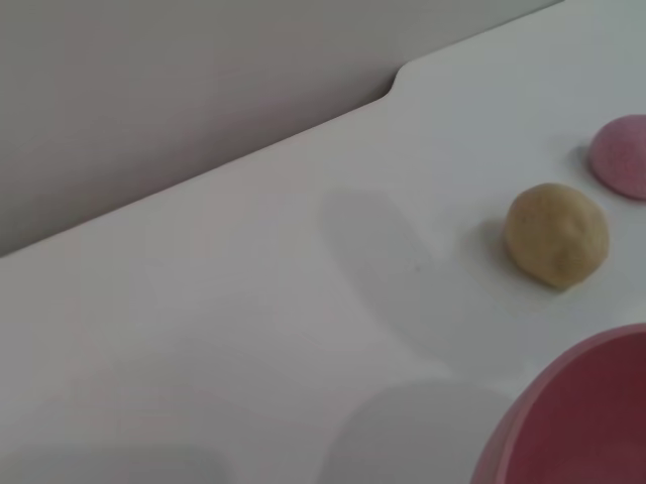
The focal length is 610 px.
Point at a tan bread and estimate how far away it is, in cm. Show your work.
Pixel: (557, 236)
Opposite edges: (514, 203), (598, 265)
Size in pixels = √((598 - 514)² + (265 - 203)²) = 104 px
Real size ≈ 6.2 cm
Depth = focal length × real size / size in pixels = 610 × 6.2 / 104 = 36.4 cm
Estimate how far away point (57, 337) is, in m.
0.308
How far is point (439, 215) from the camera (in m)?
0.415
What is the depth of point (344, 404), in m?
0.311
